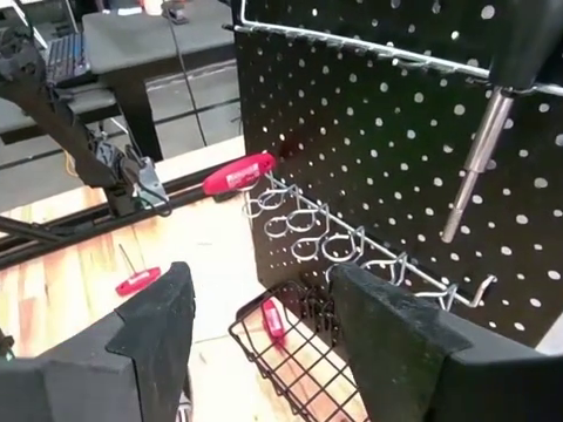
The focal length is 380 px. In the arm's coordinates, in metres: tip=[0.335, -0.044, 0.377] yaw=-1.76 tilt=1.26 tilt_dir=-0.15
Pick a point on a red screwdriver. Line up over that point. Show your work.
Red screwdriver: at (239, 176)
Going straight down, the gripper lands: below the picture
Gap right in the picture: about -0.017 m
Gap up in the picture: about 0.236 m
Picture right, in the arm's axes = (cos(yaw), sin(yaw)) = (cos(-1.76), sin(-1.76)) = (-0.188, -0.982)
Picture up, in the arm's axes = (-sin(yaw), cos(yaw)) = (0.982, -0.188)
Move = gap right * picture right + gap up * picture up = -0.017 * (-0.188, -0.982) + 0.236 * (0.982, -0.188) = (0.235, -0.028) m
Goal = tip + move = (0.335, -0.044) + (0.235, -0.028) = (0.570, -0.072) m
Length of the move = sqrt(0.235^2 + (-0.028)^2) = 0.237 m
Already lined up (within 0.02 m)? 0.237 >= 0.02, so no
